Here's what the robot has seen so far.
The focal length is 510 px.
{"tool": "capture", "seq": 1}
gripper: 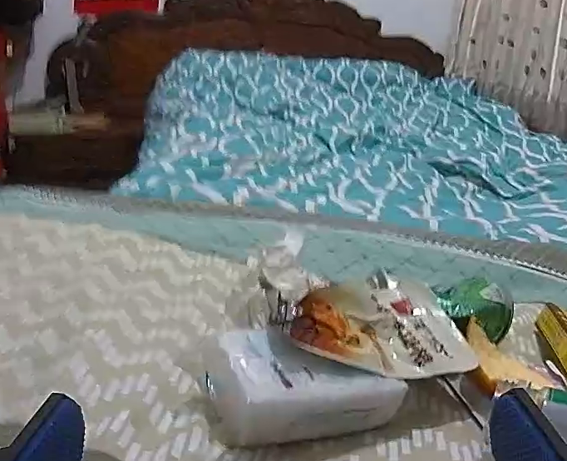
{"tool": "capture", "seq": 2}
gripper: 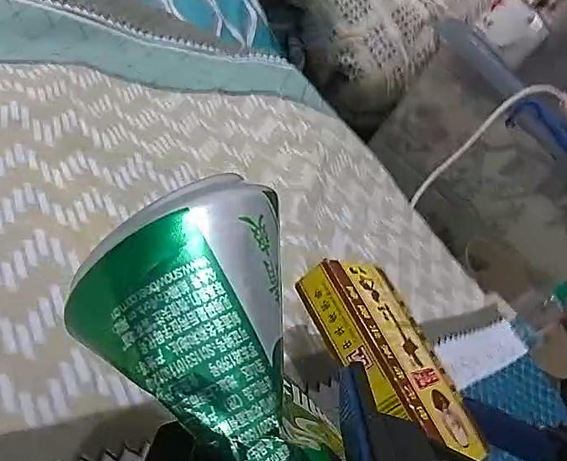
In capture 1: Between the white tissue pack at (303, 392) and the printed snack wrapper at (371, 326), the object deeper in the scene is the printed snack wrapper.
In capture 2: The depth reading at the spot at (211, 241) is 89 mm.
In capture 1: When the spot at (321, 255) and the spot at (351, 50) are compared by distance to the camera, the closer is the spot at (321, 255).
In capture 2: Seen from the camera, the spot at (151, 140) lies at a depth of 354 mm.
